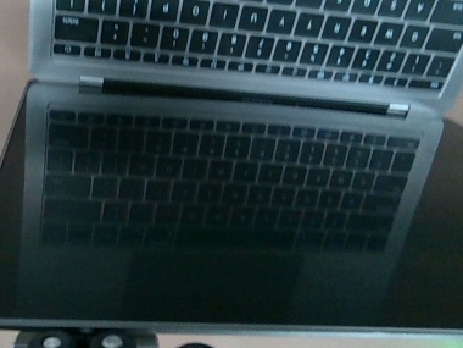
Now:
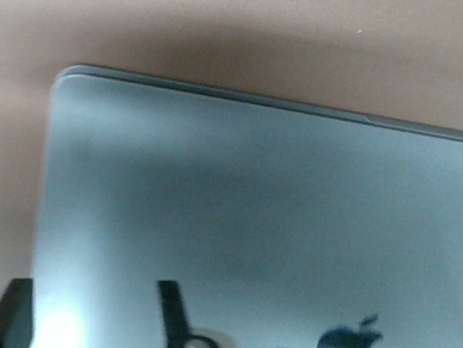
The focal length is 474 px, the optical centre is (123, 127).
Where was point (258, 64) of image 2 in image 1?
out of view
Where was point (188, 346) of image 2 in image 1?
on the gripper
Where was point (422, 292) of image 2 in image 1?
out of view
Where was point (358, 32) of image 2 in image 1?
out of view
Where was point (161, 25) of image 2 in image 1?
out of view
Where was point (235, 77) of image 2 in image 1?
out of view
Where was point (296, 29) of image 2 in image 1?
out of view
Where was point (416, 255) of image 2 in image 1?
out of view
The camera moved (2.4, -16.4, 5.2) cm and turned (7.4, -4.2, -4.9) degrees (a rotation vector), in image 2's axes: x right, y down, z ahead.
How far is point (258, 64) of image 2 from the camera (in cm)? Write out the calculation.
In image 1: out of view, so can't triangulate
Depth ≈ 18.5 cm
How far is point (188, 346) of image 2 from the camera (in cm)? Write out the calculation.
In image 1: it moves with the camera, so can't triangulate
Depth ≈ 11.5 cm
